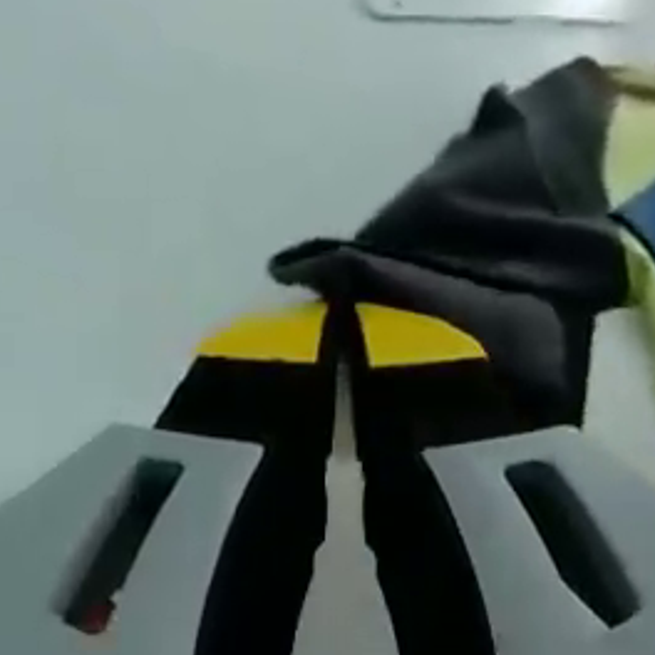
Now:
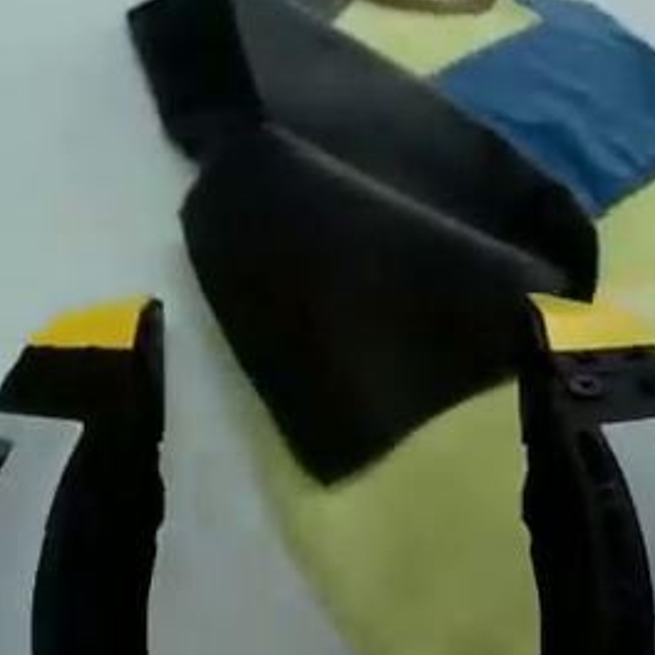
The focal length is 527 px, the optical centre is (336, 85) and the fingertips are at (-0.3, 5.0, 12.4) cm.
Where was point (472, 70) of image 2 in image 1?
out of view
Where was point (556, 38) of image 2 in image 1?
out of view
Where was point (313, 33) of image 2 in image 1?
[597, 129]
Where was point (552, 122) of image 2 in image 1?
out of view
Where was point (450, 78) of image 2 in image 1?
out of view
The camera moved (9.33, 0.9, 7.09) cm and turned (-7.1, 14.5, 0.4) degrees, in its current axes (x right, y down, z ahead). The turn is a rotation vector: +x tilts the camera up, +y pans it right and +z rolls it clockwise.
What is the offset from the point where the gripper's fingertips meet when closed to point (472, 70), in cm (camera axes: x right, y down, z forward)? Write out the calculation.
Match in image 1: out of view, so can't triangulate
Depth by eye ≈ 25.2 cm
Right of the camera = (x - centre x) * depth / focal length = (472 - 336) * 25.2 / 527 = 6.5 cm
Down from the camera = (y - centre y) * depth / focal length = (70 - 85) * 25.2 / 527 = -0.7 cm
Offset = (right, down, depth) - fingertips = (6.5, -0.7, 25.2) - (-0.3, 5.0, 12.4) = (6.8, -5.7, 12.8) cm
Would the fingertips close on that exact spot? no
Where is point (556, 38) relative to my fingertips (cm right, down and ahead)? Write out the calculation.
Match in image 1: out of view, so can't triangulate
Depth by eye ≈ 30.6 cm
Right of the camera ≈ 13.6 cm
Down from the camera ≈ -2.9 cm
Offset = (right, down, depth) - fingertips = (13.6, -2.9, 30.6) - (-0.3, 5.0, 12.4) = (13.9, -7.9, 18.2) cm
Would the fingertips close on that exact spot? no
